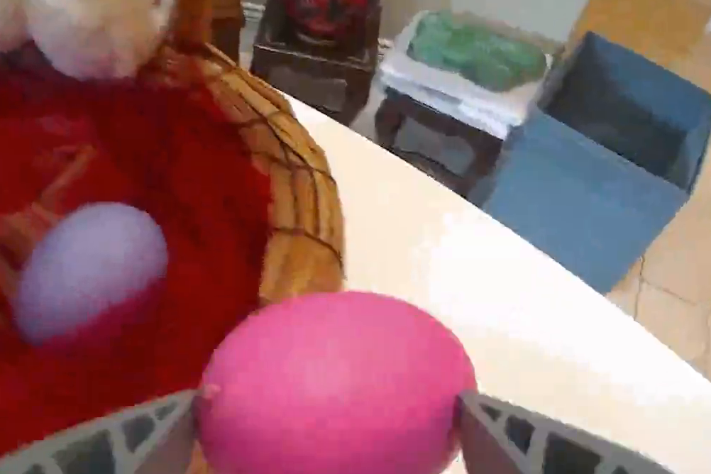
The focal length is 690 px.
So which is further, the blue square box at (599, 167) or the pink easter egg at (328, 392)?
the blue square box
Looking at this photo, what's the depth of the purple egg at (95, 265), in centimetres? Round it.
20 centimetres
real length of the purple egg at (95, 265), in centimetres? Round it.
5 centimetres
